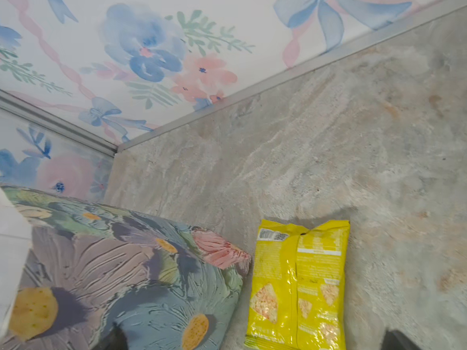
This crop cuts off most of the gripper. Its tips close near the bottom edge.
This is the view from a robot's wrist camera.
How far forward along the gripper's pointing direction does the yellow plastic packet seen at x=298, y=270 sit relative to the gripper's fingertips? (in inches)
6.5 in

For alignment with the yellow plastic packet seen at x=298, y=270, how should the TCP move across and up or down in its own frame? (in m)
right 0.050 m, down 0.118 m

